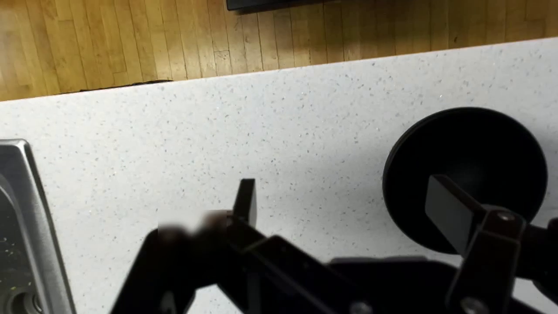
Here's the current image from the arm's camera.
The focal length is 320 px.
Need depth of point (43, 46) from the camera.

127.1 centimeters

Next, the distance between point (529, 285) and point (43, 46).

162.7 centimeters

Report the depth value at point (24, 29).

126.0 centimeters

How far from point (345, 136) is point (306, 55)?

89.3 centimeters

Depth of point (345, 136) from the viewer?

31.5 centimeters

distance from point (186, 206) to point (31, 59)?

138.1 centimeters

